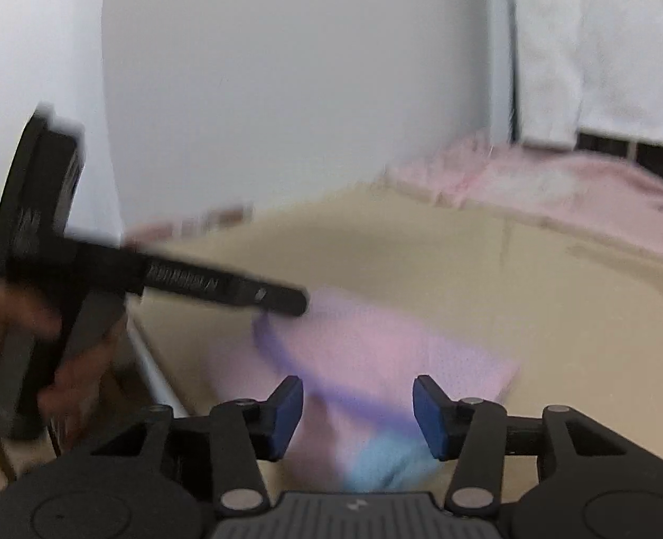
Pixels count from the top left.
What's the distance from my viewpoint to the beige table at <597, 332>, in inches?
10.1
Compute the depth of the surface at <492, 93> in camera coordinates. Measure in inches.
35.6
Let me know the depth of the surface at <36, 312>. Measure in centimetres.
15.4
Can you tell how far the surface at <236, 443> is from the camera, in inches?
2.9
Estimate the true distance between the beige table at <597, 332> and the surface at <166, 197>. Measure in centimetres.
52.5
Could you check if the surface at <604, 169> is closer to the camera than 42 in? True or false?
true
